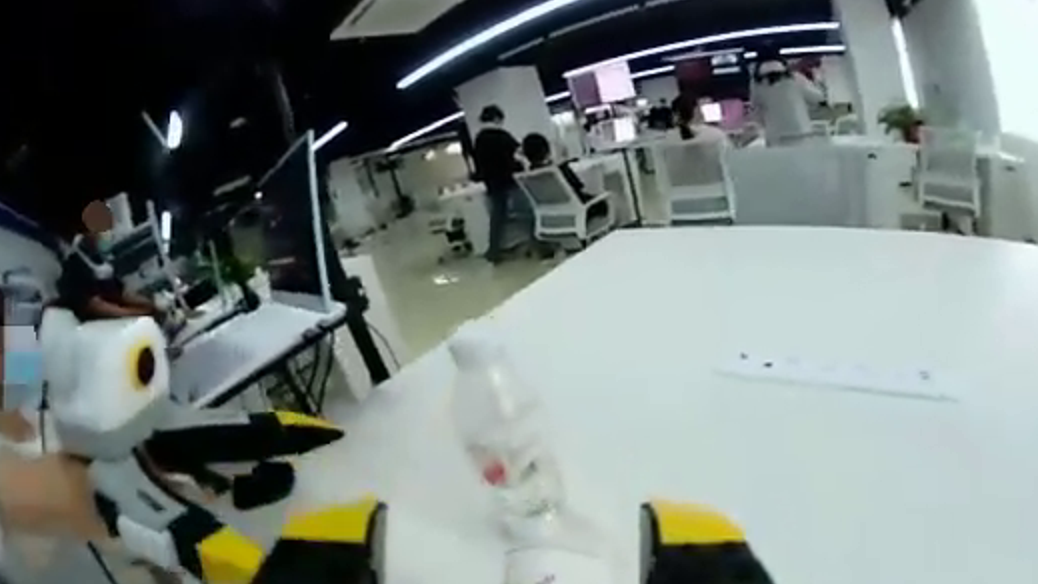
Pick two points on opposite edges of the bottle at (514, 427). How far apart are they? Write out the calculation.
Real span ≈ 5.7 cm
Edges: (468, 451), (543, 413)
Span in the image = √((543 − 468)² + (451 − 413)²) = 84 px
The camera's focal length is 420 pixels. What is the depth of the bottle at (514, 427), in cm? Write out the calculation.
Depth = focal length × real span ÷ span in the image = 420 × 5.7 ÷ 84 = 28.5 cm
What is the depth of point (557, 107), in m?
5.237
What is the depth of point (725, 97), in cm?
254.0
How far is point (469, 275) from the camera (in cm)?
412.6
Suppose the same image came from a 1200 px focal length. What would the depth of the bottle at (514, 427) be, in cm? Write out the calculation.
Depth = focal length × real span ÷ span in the image = 1200 × 5.7 ÷ 84 = 81.4 cm
